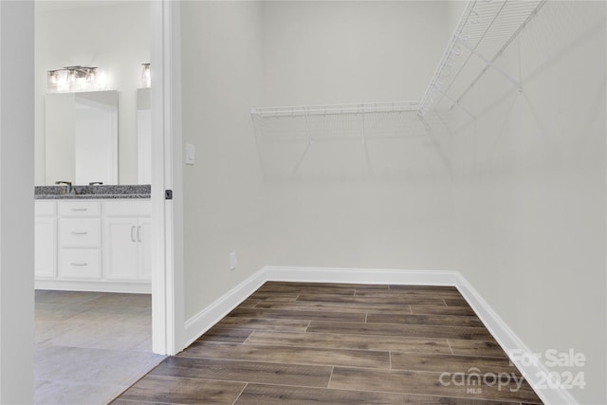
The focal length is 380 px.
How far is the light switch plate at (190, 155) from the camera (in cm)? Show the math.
Edges: (190, 143), (190, 165)
Real size ≈ 11.9 cm
Size in pixels = 165 − 143 = 22 px
Depth = focal length × real size ÷ size in pixels = 380 × 11.9 ÷ 22 = 205.5 cm
